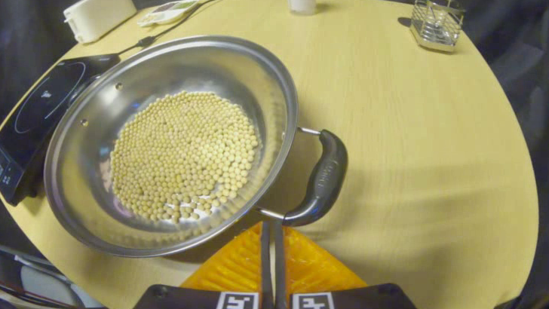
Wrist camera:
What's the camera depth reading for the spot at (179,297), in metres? 0.069 meters.
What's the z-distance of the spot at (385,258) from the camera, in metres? 0.179 meters.
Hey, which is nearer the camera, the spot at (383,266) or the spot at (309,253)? The spot at (309,253).
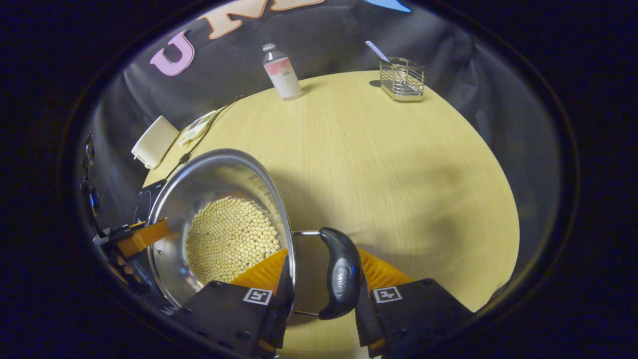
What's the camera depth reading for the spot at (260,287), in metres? 0.072 meters.
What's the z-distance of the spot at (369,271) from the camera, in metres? 0.093 meters.
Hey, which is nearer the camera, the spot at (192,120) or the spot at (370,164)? The spot at (370,164).
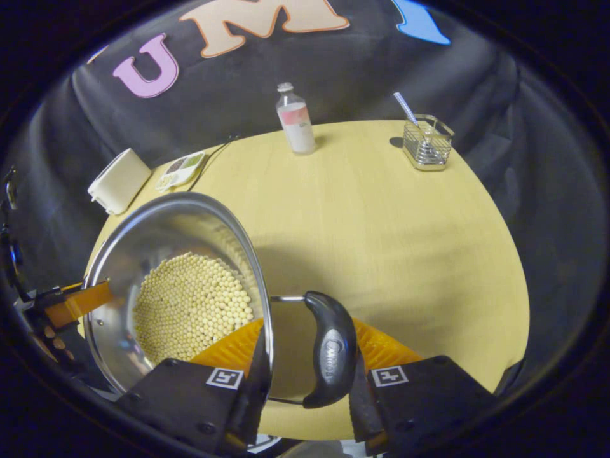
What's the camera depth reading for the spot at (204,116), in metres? 0.486 meters.
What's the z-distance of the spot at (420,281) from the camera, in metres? 0.238 meters.
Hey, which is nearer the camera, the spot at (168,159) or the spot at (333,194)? The spot at (333,194).
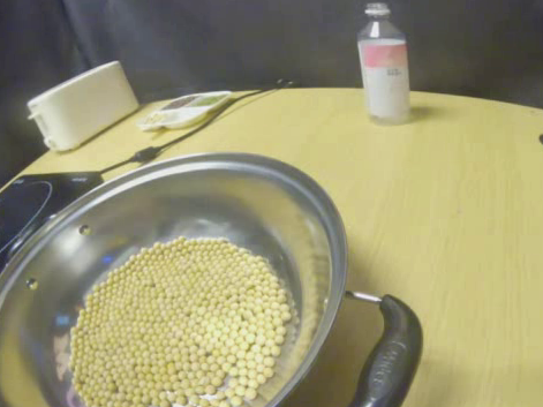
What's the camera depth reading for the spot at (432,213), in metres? 0.308 meters.
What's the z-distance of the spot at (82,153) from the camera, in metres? 0.679 meters.
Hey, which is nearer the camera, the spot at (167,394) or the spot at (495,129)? The spot at (167,394).
